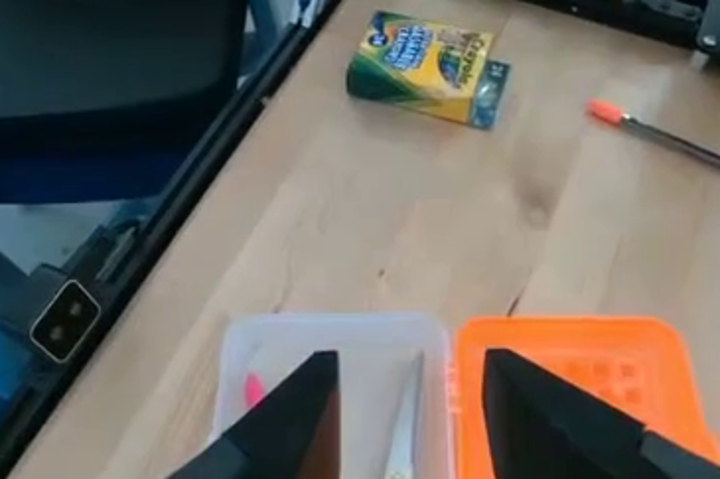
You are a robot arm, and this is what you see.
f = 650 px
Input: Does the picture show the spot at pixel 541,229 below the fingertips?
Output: no
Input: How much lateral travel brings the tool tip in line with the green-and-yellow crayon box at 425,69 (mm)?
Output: right by 41 millimetres
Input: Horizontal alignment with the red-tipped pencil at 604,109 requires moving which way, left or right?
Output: right
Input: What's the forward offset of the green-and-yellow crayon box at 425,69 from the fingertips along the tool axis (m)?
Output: about 0.408 metres
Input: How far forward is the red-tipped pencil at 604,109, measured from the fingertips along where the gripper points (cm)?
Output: about 41.2 centimetres
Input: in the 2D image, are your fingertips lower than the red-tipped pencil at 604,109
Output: yes
